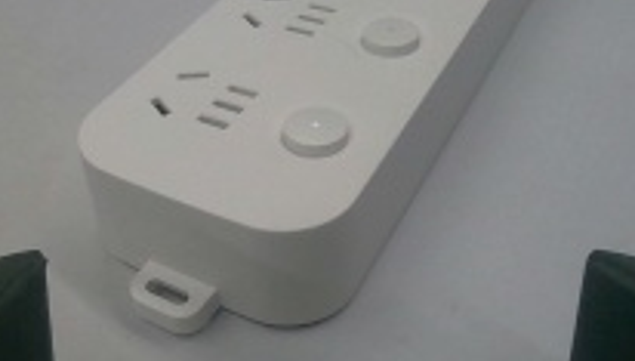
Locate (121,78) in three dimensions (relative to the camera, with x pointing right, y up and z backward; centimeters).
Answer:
(-6.4, 3.3, -21.7)

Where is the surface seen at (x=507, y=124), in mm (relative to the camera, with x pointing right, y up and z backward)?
(54, 15, -203)

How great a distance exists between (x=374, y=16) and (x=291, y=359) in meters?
0.093

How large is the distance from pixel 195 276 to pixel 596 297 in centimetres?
8.4

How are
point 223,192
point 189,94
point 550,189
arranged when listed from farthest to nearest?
point 550,189
point 189,94
point 223,192

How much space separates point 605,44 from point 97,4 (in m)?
0.178

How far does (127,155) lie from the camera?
14.3 cm

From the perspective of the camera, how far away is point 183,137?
14.8cm

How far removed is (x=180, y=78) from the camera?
0.164 meters

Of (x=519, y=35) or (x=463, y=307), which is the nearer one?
(x=463, y=307)

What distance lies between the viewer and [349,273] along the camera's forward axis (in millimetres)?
145

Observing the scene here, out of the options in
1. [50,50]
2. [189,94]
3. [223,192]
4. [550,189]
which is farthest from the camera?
[50,50]

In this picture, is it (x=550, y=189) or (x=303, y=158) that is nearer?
(x=303, y=158)

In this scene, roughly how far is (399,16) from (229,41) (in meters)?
0.045

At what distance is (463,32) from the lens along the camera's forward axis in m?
0.179

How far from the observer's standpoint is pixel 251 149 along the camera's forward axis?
0.144 meters

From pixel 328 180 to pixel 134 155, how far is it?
42mm

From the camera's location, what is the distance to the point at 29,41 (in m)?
0.233

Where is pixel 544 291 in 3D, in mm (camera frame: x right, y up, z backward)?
(51, -26, -159)

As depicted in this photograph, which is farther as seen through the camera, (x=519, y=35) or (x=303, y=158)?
(x=519, y=35)

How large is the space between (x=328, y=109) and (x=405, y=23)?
40mm

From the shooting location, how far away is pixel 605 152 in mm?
195

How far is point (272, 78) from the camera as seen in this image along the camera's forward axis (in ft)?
0.538
